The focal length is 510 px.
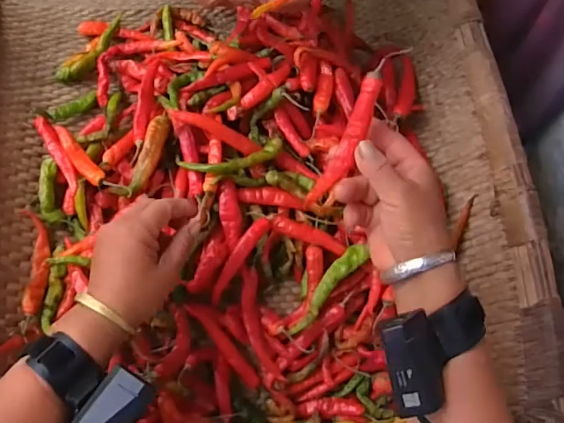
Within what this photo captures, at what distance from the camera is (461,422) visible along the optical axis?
1.058 ft

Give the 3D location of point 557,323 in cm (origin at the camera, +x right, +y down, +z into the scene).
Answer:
(26.8, 10.2, 42.3)

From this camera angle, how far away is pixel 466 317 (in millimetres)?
341

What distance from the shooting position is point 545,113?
2.364 ft

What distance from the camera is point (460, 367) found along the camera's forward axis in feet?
1.095

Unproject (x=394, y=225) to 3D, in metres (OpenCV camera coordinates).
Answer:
(0.080, 0.010, 0.352)

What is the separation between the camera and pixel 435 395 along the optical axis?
0.323 metres

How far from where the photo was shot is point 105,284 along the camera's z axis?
0.358 meters

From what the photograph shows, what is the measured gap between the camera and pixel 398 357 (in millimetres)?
311

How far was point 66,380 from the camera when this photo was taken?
31.8cm

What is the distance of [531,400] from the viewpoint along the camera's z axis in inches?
15.96
